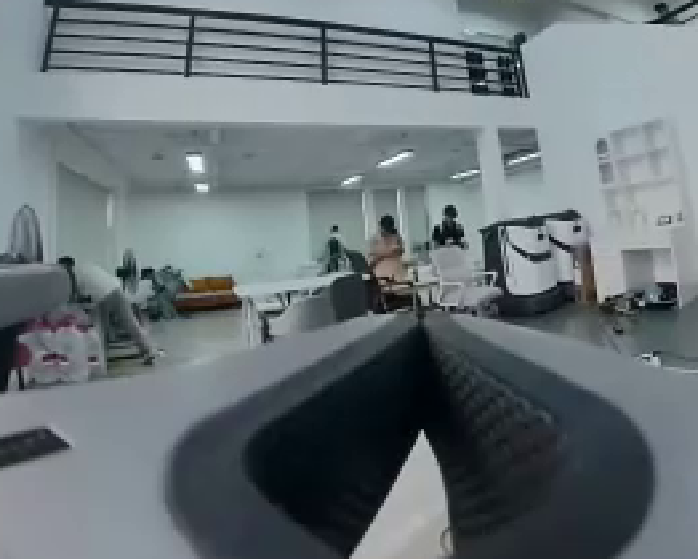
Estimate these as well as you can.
Relative to the surface at (611, 331), the surface at (360, 35) is further back by 1.2 m.
The surface at (150, 59) appears at a camera distance of 3.7 m.
Along the camera's viewing axis, the surface at (459, 280) is 3.9 m out.
Going straight from the surface at (600, 171) to the surface at (459, 280) covers 2.1 m.
The depth of the surface at (395, 70) is 4.5 m.
The estimated depth of the surface at (600, 171) from the camera is 3.9 m.
